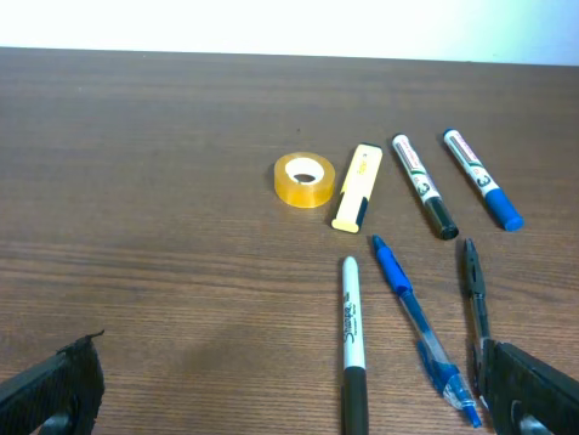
- Could you estimate how far the blue-capped marker located at 480,179 is from the camera?
- about 35.4 centimeters
- Could you estimate how far the black-capped marker located at 425,185 is from the camera?
- about 34.2 centimeters
- Could you estimate how far the black pen located at 472,287 is from the camera?
- about 27.4 centimeters
- Could you estimate how far the yellow tape roll is from the camera?
- about 35.9 centimeters
- Could you estimate how far the blue pen located at 414,310 is from the camera?
- about 26.1 centimeters
- Could you estimate how far the yellow highlighter is from the camera?
- about 34.1 centimeters
